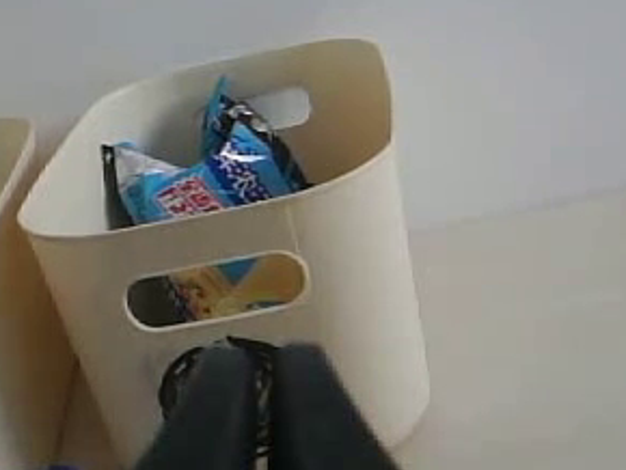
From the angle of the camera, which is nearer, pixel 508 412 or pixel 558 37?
pixel 508 412

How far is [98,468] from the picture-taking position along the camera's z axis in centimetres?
54.7

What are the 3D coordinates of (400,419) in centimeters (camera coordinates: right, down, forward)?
(4.0, 8.4, 50.4)

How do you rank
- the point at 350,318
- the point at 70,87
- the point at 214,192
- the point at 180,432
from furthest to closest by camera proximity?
the point at 70,87, the point at 214,192, the point at 350,318, the point at 180,432

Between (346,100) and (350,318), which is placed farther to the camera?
(346,100)

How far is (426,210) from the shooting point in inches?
27.69

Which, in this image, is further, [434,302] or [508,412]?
[434,302]

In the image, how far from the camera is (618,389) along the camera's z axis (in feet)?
1.697

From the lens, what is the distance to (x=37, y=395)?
544 mm

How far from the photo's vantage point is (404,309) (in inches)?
19.23

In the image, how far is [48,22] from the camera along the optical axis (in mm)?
637

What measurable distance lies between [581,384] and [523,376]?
2.9 centimetres

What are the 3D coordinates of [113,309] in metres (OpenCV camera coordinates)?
(-0.086, 0.032, 0.462)

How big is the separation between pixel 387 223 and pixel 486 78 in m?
0.232

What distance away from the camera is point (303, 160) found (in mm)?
666

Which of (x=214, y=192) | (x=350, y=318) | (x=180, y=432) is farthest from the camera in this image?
(x=214, y=192)

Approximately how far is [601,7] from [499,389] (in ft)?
0.819

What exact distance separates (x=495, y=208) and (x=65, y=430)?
0.305 metres

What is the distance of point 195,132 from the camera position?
0.664 meters

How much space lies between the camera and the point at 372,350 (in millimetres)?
479

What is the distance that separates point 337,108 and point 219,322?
0.222 meters

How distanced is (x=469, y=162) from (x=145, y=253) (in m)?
0.302

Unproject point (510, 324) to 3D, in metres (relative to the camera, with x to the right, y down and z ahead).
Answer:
(0.107, 0.048, 0.589)
